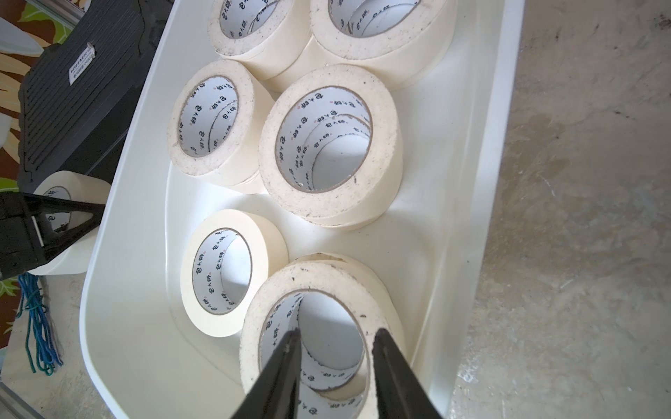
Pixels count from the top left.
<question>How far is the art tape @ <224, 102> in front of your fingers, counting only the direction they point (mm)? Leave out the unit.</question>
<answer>231</answer>
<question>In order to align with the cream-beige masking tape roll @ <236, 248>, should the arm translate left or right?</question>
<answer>left</answer>
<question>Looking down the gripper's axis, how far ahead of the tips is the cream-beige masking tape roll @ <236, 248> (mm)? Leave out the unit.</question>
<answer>169</answer>
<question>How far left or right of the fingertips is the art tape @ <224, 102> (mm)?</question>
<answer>left: 128</answer>
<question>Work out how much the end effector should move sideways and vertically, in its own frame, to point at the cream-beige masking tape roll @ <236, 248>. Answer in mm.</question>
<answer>left: 118; down: 77</answer>
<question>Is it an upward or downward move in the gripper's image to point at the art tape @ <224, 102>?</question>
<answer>up</answer>
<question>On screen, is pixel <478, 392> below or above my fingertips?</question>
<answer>below</answer>
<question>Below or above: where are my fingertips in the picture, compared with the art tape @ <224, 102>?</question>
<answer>below</answer>
